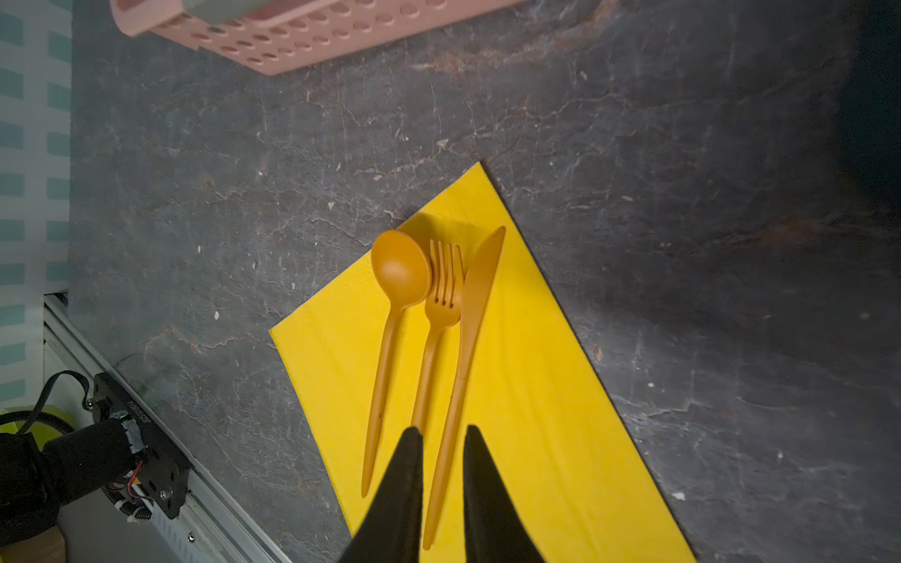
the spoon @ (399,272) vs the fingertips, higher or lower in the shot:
higher
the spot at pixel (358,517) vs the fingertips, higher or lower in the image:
lower
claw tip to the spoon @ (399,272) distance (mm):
100
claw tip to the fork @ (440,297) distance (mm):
93
